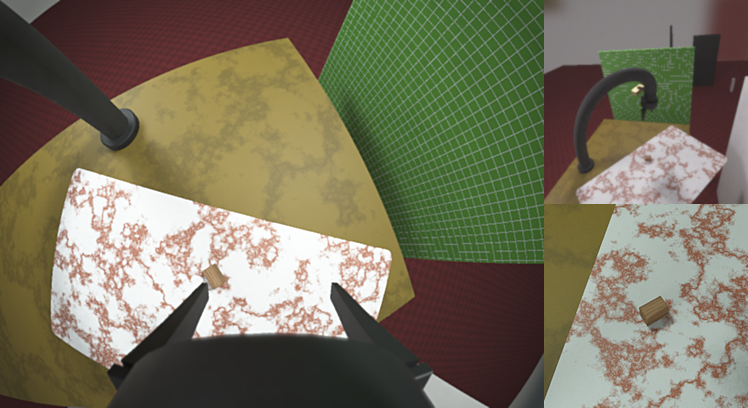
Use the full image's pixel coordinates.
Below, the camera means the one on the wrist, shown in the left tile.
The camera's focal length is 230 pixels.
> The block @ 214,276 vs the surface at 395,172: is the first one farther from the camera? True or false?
False.
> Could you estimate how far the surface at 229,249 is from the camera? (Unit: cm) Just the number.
37.2
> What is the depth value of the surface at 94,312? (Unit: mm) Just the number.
323
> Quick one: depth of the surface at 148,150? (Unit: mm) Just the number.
384
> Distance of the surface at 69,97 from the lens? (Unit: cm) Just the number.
18.8
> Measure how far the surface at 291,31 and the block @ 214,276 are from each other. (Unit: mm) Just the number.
1784
